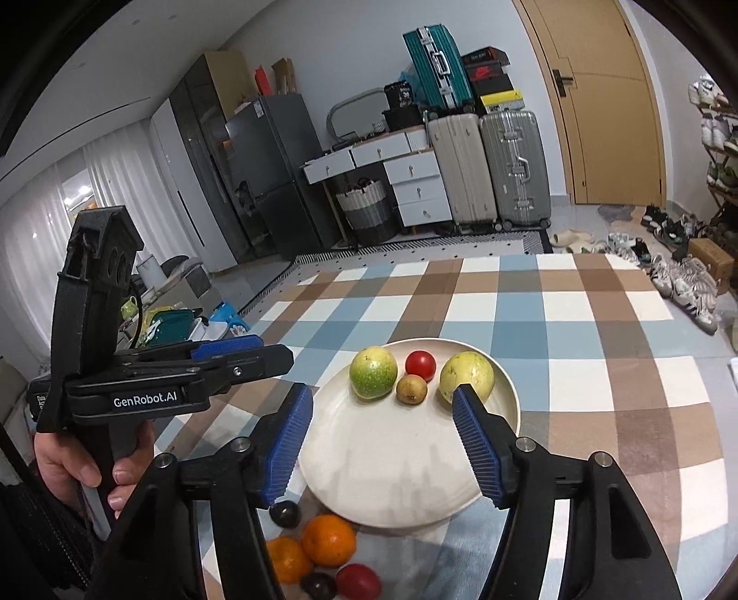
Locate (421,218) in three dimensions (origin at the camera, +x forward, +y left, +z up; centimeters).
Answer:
(180.0, -26.0, 68.0)

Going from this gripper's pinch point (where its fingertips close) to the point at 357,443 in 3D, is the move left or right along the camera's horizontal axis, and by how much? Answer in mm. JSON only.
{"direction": "left", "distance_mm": 24}

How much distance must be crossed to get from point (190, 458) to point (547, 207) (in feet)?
6.095

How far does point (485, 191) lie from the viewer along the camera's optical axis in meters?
1.504

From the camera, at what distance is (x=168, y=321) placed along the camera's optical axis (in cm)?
73.6

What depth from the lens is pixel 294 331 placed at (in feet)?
1.487

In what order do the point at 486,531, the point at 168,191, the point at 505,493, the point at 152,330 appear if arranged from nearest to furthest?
1. the point at 505,493
2. the point at 486,531
3. the point at 152,330
4. the point at 168,191

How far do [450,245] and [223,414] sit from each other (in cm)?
154.9

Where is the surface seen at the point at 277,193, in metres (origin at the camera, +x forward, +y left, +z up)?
(1.999, 0.842, 1.015)

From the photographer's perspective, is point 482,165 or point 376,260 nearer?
point 482,165

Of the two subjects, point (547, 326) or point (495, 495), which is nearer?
point (495, 495)

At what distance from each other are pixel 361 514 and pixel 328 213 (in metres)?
2.297

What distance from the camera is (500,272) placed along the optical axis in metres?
0.414

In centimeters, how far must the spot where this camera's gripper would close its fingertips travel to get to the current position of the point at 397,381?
16.6

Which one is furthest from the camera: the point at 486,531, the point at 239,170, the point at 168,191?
the point at 168,191

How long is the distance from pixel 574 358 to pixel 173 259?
2339 mm

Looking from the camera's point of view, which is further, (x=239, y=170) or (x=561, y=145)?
(x=239, y=170)

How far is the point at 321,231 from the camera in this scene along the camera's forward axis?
2162 mm

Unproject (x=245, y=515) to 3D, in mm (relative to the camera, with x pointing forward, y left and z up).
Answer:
(50, 33, -47)

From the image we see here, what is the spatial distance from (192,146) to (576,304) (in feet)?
10.996

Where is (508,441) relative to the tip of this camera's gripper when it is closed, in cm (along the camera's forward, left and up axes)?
(-4.8, -4.0, -0.3)

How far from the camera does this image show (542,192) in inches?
52.54

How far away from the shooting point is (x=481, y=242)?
5.077ft

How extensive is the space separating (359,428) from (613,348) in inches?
11.06

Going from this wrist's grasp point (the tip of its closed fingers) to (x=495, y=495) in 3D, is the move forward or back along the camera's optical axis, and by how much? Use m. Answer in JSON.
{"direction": "back", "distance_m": 0.062}

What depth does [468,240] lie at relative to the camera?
1611 mm

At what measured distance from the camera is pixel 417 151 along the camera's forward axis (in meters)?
1.519
